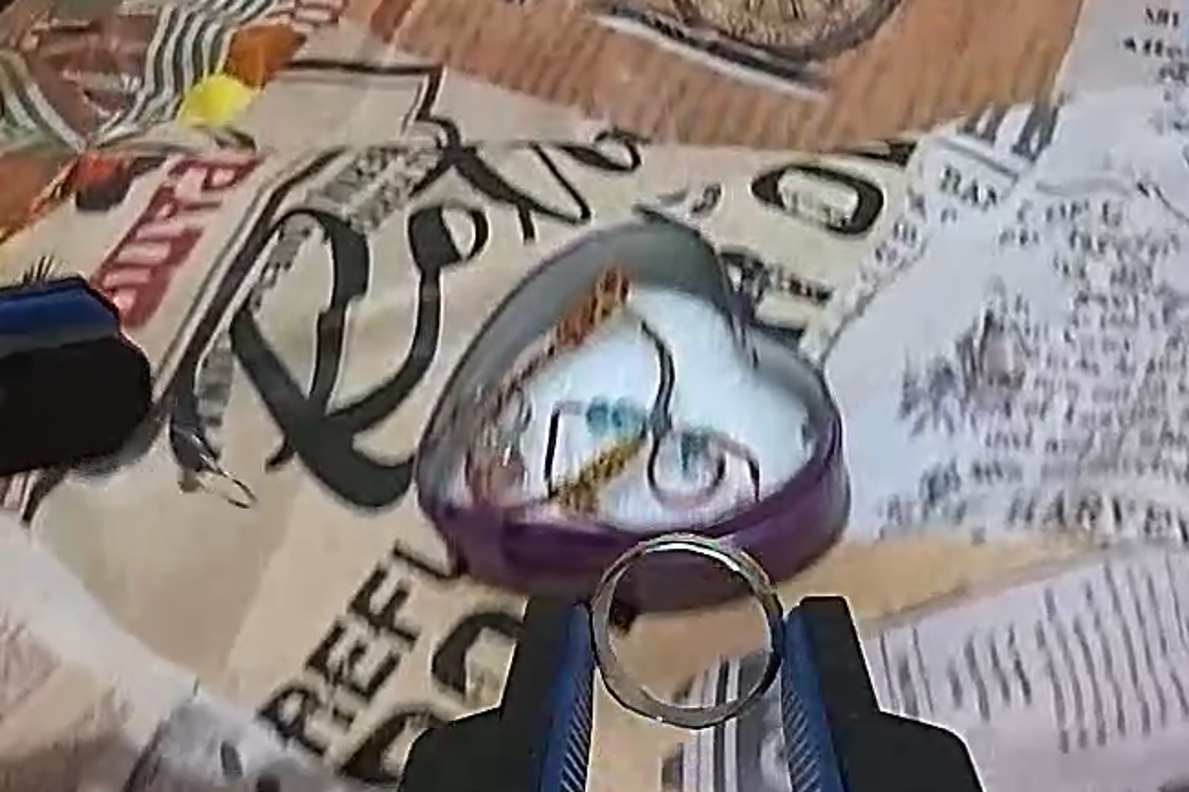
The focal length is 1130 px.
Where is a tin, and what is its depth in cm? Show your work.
Position in the image: (798, 522)
Endpoints: (431, 425), (827, 386)
Span in the image = sqrt((827 - 431)**2 + (425 - 386)**2) = 398 px
Real span ~ 9.8 cm
Distance from the camera = focal length * real span / span in the image = 1130 * 9.8 / 398 = 27.8 cm
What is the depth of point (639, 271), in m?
0.304
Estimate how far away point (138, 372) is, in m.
0.141
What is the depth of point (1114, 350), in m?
0.291
